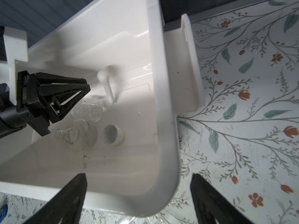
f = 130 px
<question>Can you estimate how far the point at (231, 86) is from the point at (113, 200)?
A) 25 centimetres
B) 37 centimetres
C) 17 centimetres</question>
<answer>A) 25 centimetres</answer>
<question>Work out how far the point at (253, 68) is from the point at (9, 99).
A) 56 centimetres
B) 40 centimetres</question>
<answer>B) 40 centimetres</answer>
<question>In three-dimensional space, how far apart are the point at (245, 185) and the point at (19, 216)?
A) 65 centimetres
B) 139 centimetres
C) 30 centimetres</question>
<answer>A) 65 centimetres</answer>
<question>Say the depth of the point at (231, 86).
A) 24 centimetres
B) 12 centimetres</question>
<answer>A) 24 centimetres</answer>
